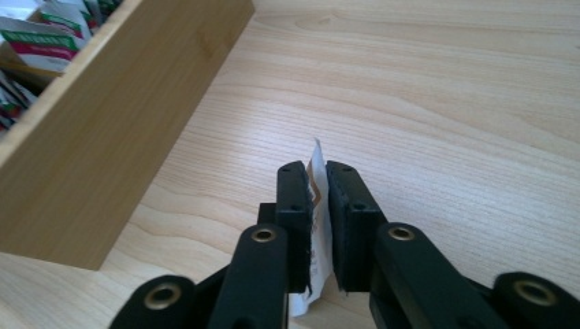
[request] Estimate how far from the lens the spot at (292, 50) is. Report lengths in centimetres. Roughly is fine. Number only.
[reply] 22
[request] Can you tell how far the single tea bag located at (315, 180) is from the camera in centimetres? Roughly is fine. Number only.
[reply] 10
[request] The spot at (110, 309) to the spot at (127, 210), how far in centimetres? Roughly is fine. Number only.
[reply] 5
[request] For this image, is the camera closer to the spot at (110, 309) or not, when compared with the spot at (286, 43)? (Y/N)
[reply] Y.
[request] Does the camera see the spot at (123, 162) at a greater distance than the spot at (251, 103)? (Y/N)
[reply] N.
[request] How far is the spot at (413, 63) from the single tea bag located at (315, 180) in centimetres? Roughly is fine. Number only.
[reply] 14
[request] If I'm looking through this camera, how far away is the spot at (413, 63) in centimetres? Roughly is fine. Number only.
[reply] 19
